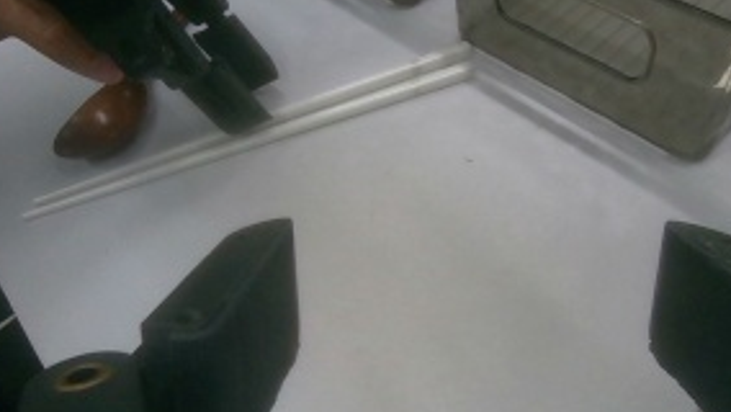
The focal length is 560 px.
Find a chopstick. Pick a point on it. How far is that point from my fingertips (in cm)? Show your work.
Where the fingertips would meet: at (467, 259), depth ≈ 11.2 cm
Chopstick: at (438, 70), depth ≈ 30.9 cm
Forward = object depth - fingertip depth = 30.9 - 11.2 = 19.7 cm
Right of the fingertips ≈ 0.0 cm
Down from the fingertips ≈ -9.0 cm
Straight-line distance = √(forward² + right² + down²) = √(19.7² + 0.0² + (-9.0)²) = 21.7 cm
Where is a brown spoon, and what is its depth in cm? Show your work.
Pixel: (96, 132)
Opposite edges: (71, 158), (142, 87)
Apparent span = √((142 - 71)² + (158 - 87)²) = 100 px
True span ≈ 5.4 cm
Depth = focal length · true span / apparent span = 560 · 5.4 / 100 = 30.2 cm
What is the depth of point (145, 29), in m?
0.218
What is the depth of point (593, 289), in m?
0.229
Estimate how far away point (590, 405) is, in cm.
20.4
